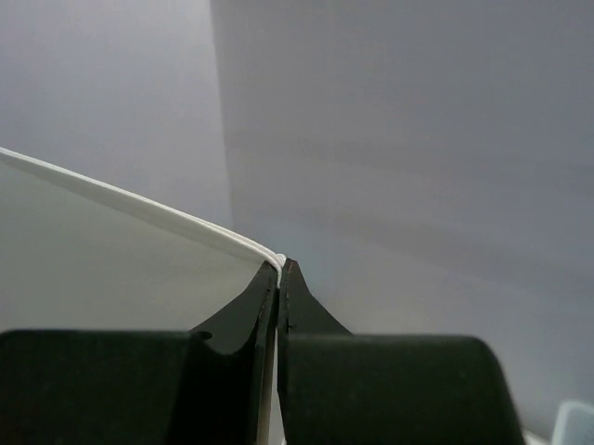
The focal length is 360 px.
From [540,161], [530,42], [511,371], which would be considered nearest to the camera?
[530,42]

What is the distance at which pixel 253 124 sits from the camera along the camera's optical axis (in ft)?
3.201

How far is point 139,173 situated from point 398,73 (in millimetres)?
645

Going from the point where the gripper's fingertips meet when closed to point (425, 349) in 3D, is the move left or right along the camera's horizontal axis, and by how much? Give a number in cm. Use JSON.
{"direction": "right", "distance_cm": 1.8}

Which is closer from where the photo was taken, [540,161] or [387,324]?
[540,161]

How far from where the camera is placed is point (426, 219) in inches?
29.94

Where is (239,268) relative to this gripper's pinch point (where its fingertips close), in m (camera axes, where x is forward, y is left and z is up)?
(0.015, 0.020, -0.002)

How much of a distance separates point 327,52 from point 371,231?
0.406 metres

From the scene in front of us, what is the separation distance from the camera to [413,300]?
0.850 m

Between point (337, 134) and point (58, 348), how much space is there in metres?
0.829

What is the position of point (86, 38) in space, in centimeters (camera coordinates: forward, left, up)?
(73.3, 42.9, 38.7)

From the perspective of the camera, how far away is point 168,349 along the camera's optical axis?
33 millimetres

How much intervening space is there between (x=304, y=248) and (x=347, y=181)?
10.08 inches

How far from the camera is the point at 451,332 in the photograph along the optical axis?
32.14 inches

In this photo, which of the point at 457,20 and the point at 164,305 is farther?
the point at 457,20

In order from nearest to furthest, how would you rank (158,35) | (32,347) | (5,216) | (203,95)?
(32,347) < (5,216) < (158,35) < (203,95)

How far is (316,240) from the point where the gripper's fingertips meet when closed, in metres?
0.832

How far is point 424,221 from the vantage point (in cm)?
76.5

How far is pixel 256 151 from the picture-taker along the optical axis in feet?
3.299

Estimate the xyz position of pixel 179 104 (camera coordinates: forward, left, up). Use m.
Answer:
(0.931, 0.303, 0.319)

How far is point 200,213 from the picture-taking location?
108.0 cm

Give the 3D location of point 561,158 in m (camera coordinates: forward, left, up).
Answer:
(0.572, -0.421, 0.112)

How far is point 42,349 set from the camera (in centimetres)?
3.3

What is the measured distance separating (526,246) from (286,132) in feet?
1.919

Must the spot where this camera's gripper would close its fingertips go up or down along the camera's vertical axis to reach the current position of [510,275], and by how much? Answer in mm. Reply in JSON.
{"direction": "down", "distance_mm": 75}

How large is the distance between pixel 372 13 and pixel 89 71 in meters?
0.587

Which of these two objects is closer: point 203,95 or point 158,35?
point 158,35
